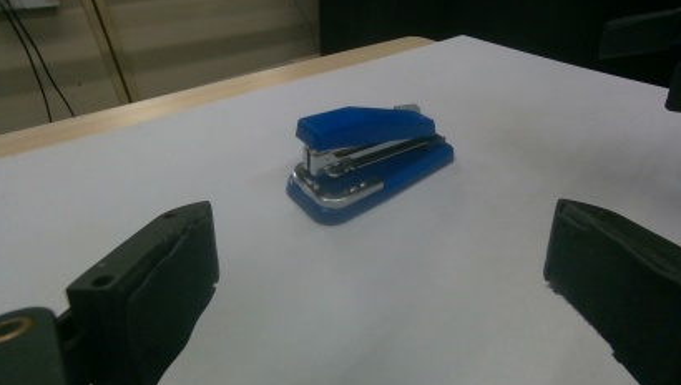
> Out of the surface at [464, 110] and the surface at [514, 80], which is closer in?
the surface at [464, 110]
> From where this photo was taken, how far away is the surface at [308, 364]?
6.4 inches
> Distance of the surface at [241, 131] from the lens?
12.8 inches
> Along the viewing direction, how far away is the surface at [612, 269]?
2.8 inches
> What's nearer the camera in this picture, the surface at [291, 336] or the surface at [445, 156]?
the surface at [291, 336]
